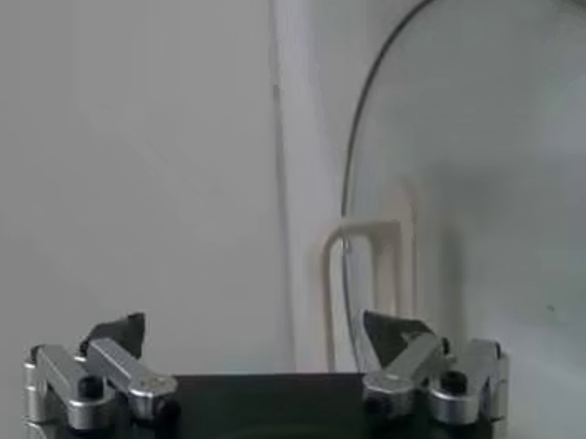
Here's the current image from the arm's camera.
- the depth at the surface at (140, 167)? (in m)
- Maybe 0.569 meters.
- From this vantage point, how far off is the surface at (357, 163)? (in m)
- The depth is 0.383 meters.
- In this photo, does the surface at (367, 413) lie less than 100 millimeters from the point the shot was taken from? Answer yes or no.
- No
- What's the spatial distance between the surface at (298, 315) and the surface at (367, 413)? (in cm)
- Roughly 41.6 centimeters.
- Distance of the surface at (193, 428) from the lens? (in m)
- It's roughly 0.153 meters from the lens.
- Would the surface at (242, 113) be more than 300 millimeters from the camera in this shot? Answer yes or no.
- Yes
